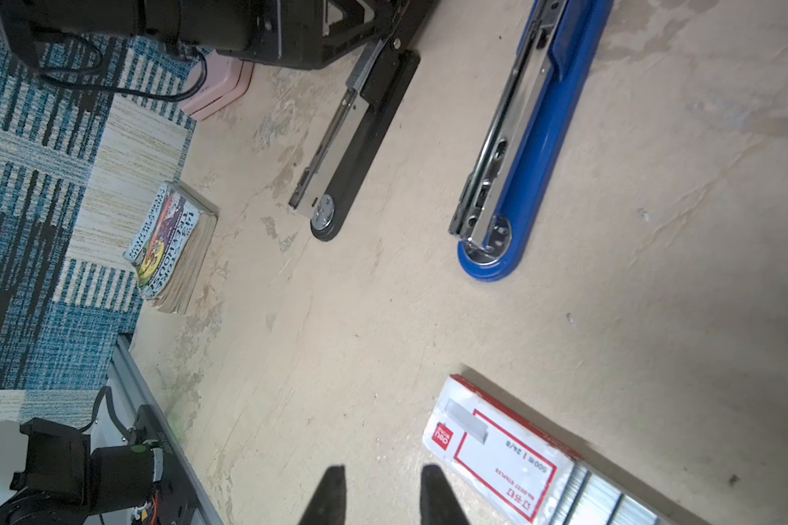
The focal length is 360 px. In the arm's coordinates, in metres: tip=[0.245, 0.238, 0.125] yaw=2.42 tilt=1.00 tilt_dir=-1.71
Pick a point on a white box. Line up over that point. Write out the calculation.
White box: pixel (495, 459)
Spot straight below the gripper: (520, 455)
Gap right in the image ≈ -0.012 m
Gap up in the image ≈ -0.003 m
Image right, in the arm's axes = (cos(yaw), sin(yaw)) = (cos(2.42), sin(2.42)) = (-0.751, 0.661)
Image up, in the arm's axes = (-sin(yaw), cos(yaw)) = (-0.661, -0.751)
Move = gap right × image right + gap up × image up = -0.012 × (-0.751, 0.661) + (-0.003) × (-0.661, -0.751) = (0.011, -0.006) m
New position = tip + move = (0.245, 0.238) + (0.011, -0.006) = (0.256, 0.232) m
Distance to move = √(0.011² + (-0.006)²) = 0.013 m
Lined up before the move (within 0.02 m)? 0.013 < 0.02, so yes
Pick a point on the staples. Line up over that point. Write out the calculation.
Staples: pixel (599, 516)
Spot straight below the gripper: (520, 455)
Gap right in the image ≈ 0.027 m
Gap up in the image ≈ -0.020 m
Image right, in the arm's axes = (cos(yaw), sin(yaw)) = (cos(2.42), sin(2.42)) = (-0.751, 0.661)
Image up, in the arm's axes = (-sin(yaw), cos(yaw)) = (-0.661, -0.751)
Move = gap right × image right + gap up × image up = 0.027 × (-0.751, 0.661) + (-0.020) × (-0.661, -0.751) = (-0.007, 0.033) m
New position = tip + move = (0.245, 0.238) + (-0.007, 0.033) = (0.238, 0.271) m
Distance to move = √((-0.007)² + 0.033²) = 0.034 m
Lined up before the move (within 0.02 m)? 0.034 ≥ 0.02, so no
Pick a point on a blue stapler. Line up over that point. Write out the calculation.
Blue stapler: pixel (526, 132)
Spot straight below the gripper: (520, 455)
Gap right in the image ≈ 0.026 m
Gap up in the image ≈ 0.143 m
Image right, in the arm's axes = (cos(yaw), sin(yaw)) = (cos(2.42), sin(2.42)) = (-0.751, 0.661)
Image up, in the arm's axes = (-sin(yaw), cos(yaw)) = (-0.661, -0.751)
Move = gap right × image right + gap up × image up = 0.026 × (-0.751, 0.661) + 0.143 × (-0.661, -0.751) = (-0.114, -0.090) m
New position = tip + move = (0.245, 0.238) + (-0.114, -0.090) = (0.131, 0.148) m
Distance to move = √((-0.114)² + (-0.090)²) = 0.145 m
Lined up before the move (within 0.02 m)? 0.145 ≥ 0.02, so no
